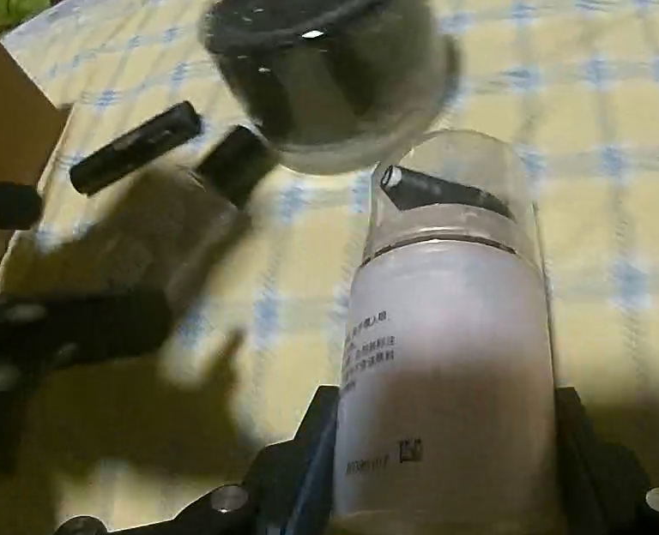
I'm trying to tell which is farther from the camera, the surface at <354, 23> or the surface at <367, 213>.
surface at <367, 213>
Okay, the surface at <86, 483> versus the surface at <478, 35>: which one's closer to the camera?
surface at <86, 483>
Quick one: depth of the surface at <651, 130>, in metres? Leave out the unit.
0.154
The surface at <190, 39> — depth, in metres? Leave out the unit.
0.282
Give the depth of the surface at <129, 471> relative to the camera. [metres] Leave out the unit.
0.167
